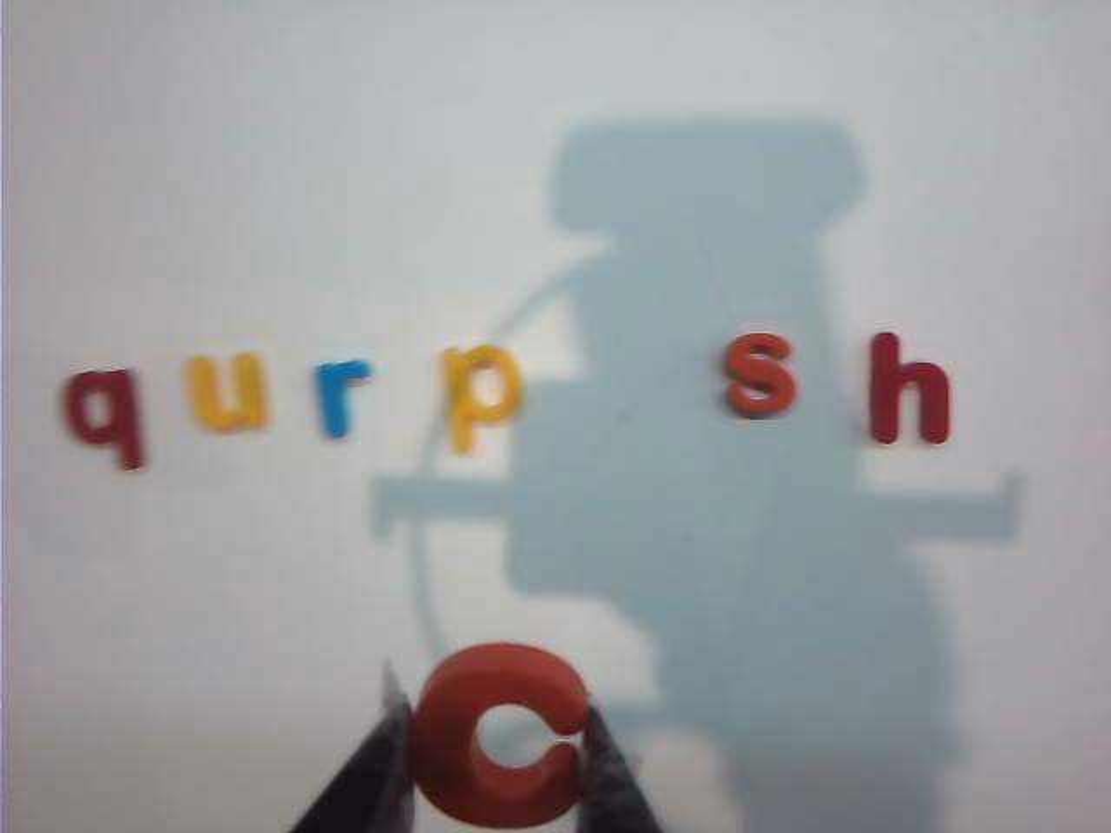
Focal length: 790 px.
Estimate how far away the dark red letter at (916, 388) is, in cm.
21.3
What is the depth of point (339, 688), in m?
0.258
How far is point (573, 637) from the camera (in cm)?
24.8
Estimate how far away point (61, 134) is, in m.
0.248
